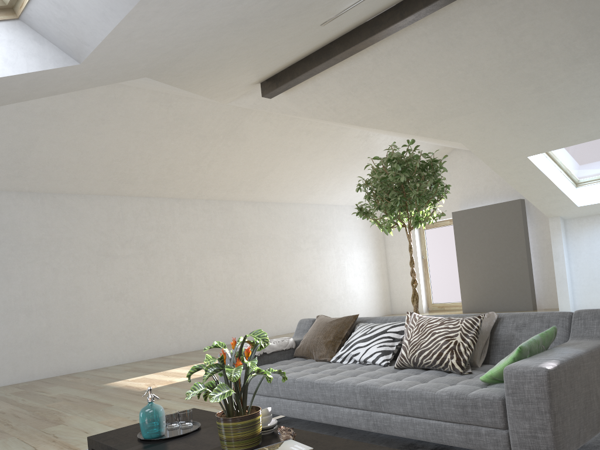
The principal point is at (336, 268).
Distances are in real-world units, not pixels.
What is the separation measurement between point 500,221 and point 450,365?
8481 millimetres

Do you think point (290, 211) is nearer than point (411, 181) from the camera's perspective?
No

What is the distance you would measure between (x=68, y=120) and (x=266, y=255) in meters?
4.76

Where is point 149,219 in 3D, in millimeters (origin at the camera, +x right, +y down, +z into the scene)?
(-3235, -843, 9001)

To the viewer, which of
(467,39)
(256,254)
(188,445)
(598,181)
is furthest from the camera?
(256,254)

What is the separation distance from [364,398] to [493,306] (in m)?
8.69

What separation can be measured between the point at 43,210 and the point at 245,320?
4000mm

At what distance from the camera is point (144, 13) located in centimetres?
281

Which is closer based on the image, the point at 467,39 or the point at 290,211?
the point at 467,39

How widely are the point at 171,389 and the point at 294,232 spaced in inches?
240

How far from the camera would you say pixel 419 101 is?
22.0ft

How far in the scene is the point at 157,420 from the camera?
2.46 meters

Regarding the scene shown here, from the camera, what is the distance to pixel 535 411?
215 cm

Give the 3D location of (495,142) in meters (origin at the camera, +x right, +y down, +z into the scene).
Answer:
(2.25, -1.76, 7.31)

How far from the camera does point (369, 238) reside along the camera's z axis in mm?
12960

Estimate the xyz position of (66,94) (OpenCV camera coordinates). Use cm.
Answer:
(-326, -210, 628)

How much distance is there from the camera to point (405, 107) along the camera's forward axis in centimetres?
687

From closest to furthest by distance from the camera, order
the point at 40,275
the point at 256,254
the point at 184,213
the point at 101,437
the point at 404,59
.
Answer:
the point at 101,437
the point at 404,59
the point at 40,275
the point at 184,213
the point at 256,254

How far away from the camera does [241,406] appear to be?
2.14 meters

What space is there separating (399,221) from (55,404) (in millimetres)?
4094

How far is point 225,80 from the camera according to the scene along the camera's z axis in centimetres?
567

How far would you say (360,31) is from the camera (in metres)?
5.53
